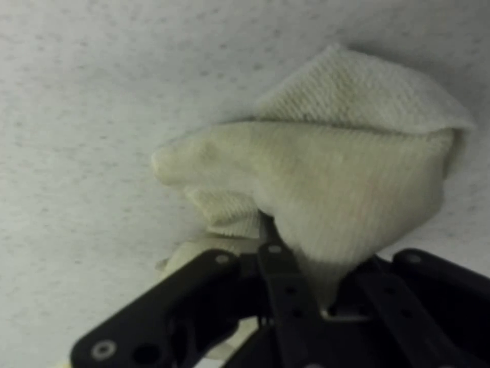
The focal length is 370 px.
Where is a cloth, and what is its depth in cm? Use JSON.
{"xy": [337, 159], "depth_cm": 13.0}
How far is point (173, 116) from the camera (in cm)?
15.2
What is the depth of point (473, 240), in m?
0.200
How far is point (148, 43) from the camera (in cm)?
13.4
